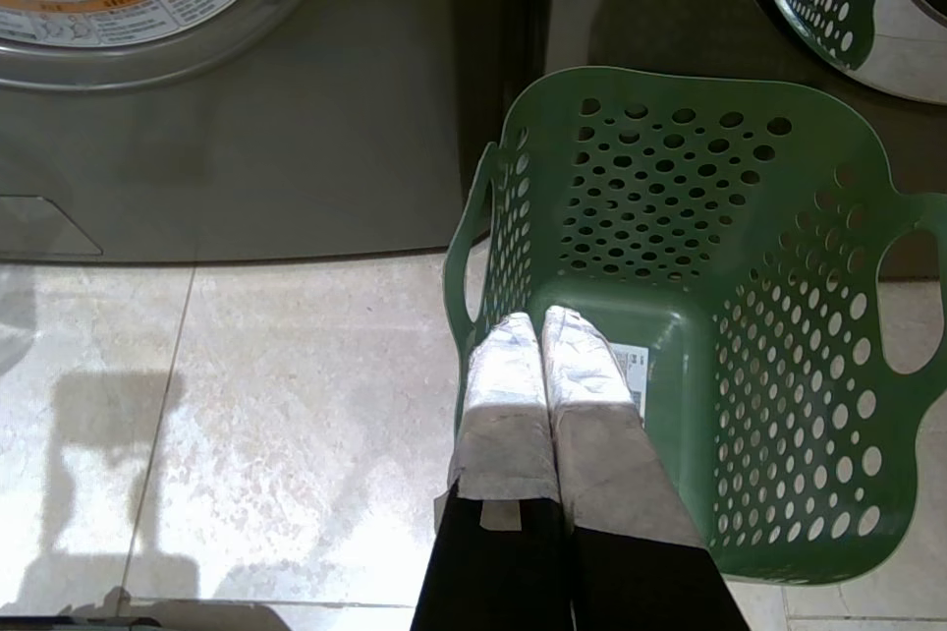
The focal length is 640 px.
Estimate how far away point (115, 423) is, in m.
0.699
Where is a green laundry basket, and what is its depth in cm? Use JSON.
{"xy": [692, 209], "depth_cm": 61.8}
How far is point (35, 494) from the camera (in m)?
0.668
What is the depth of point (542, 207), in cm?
61.8
